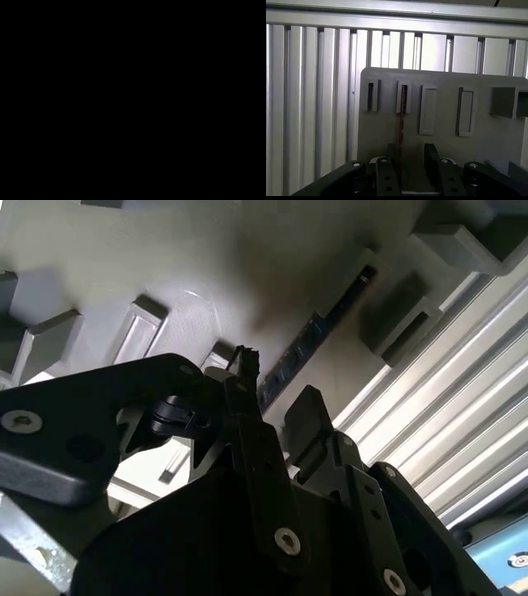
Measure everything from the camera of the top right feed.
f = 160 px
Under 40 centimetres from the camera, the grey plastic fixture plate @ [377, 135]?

Yes

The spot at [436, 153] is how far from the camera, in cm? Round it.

13 centimetres, roughly.

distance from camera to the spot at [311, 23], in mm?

About 193 millimetres from the camera.

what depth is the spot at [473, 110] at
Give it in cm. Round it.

It's 19 centimetres away.

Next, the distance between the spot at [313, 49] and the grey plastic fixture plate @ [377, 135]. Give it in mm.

roughly 130 millimetres

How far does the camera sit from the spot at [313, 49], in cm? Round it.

Approximately 20 centimetres.

